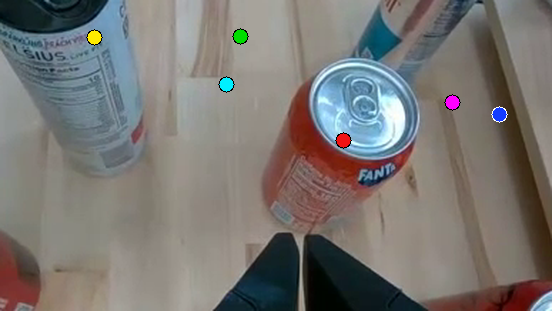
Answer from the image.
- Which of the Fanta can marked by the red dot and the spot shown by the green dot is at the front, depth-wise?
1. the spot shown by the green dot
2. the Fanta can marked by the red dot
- 2
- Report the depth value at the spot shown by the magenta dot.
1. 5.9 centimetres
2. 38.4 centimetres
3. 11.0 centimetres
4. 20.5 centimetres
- 2
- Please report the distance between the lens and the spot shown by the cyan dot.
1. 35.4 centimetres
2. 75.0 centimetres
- 1
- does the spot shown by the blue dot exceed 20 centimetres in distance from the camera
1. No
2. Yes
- 2
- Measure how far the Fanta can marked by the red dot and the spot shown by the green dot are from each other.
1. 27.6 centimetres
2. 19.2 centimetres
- 2
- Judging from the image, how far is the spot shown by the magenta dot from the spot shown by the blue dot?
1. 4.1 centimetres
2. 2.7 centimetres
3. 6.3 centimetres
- 1
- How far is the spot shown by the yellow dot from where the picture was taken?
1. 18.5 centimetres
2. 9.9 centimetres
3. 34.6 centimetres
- 1
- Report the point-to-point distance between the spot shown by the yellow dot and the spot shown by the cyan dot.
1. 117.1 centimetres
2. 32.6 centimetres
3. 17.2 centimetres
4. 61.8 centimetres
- 3
